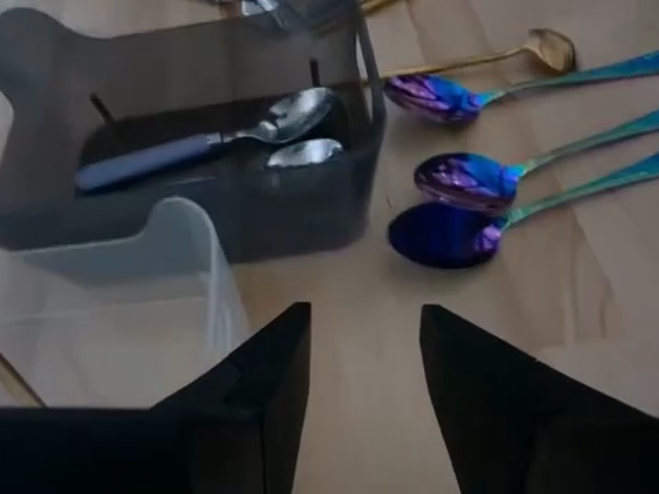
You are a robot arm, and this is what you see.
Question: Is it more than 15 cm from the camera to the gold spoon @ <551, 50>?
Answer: Yes.

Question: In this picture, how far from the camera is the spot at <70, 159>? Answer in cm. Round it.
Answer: About 28 cm from the camera.

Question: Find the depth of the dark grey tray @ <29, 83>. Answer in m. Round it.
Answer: 0.25 m from the camera.

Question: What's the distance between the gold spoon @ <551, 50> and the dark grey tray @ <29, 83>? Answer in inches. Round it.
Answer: Estimated: 12 in.

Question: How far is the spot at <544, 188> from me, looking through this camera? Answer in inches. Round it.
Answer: Its depth is about 10 in.

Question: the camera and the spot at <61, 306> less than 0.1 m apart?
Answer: No.

